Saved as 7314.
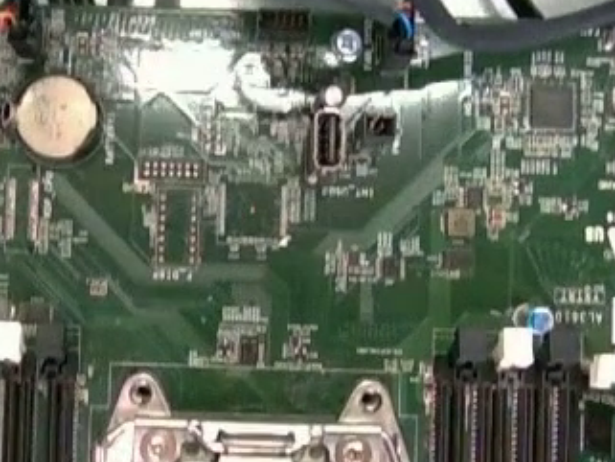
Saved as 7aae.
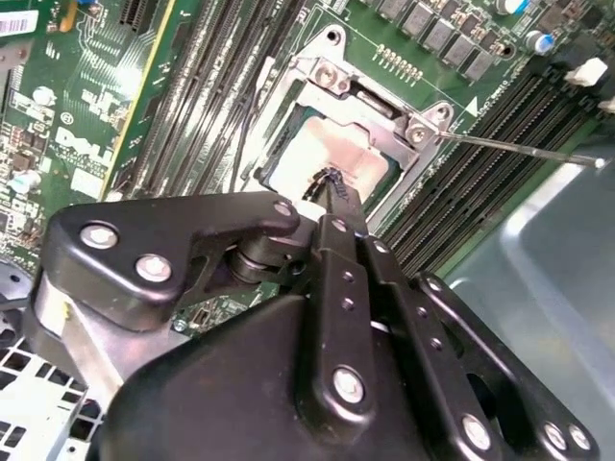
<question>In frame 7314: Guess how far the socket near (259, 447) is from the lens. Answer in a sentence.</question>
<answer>The depth is 17.8 centimetres.</answer>
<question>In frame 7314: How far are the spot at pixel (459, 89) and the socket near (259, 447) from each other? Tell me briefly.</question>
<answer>10.2 centimetres</answer>
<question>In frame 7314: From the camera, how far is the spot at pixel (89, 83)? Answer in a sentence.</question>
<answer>The depth is 18.3 centimetres.</answer>
